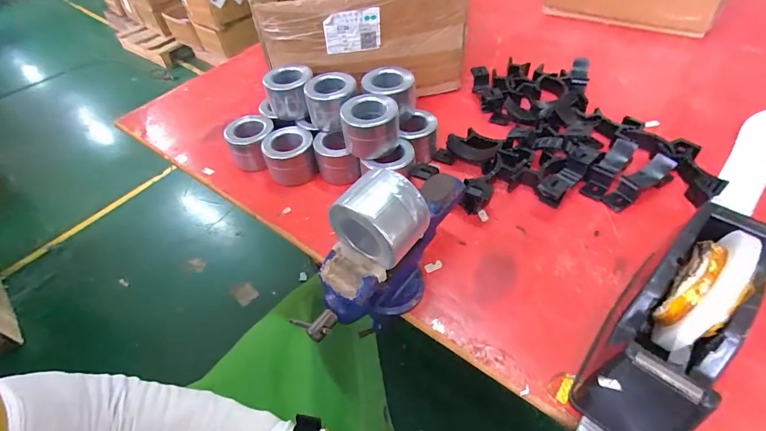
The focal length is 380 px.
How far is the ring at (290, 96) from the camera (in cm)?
55.5
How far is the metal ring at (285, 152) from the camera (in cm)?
53.9
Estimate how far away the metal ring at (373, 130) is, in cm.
48.5
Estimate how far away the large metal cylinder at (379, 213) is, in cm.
31.4
